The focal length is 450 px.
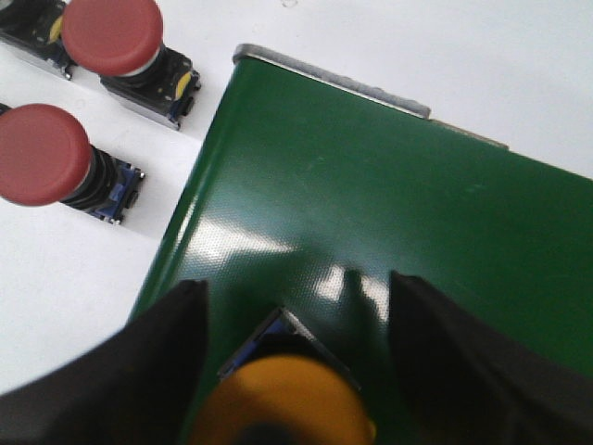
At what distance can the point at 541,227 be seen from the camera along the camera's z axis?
169mm

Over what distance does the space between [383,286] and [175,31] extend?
182 mm

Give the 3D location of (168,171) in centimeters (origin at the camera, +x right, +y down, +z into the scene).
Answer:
(-6.9, -1.6, 24.2)

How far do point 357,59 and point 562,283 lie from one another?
0.154 meters

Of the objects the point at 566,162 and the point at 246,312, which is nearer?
the point at 246,312

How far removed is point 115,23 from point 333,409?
0.156 metres

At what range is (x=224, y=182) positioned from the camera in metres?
0.171

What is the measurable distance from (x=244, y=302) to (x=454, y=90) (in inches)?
6.67

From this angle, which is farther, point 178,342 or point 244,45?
point 244,45

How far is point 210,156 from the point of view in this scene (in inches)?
6.85

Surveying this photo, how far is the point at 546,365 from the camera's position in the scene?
0.076m

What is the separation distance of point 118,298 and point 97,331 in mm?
19

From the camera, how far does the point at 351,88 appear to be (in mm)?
175

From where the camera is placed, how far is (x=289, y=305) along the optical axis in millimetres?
164

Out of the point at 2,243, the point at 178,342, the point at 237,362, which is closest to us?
the point at 178,342

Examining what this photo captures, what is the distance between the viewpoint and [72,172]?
166 millimetres

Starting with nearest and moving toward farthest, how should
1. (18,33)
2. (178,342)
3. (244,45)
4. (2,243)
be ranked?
(178,342) < (244,45) < (18,33) < (2,243)

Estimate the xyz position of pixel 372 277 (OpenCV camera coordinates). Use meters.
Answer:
(0.027, 0.028, 0.166)

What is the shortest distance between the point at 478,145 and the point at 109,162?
15.7 cm

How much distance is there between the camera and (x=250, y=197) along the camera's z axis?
0.557ft

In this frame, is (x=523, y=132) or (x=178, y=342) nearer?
(x=178, y=342)

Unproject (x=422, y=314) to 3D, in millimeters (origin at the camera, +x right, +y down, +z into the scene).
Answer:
(29, 26, 105)

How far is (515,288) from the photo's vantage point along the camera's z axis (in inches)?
6.53
